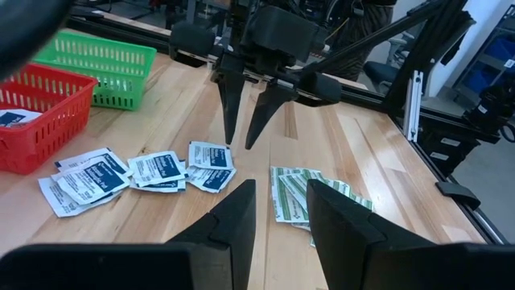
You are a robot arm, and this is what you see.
For the quickest grab of the green basket located at (115, 61), should the gripper parked at the left or right edge of the picture be used?
=> left
Because of the green basket located at (115, 61), which side of the frame is the risky lane, left or right?
=> left
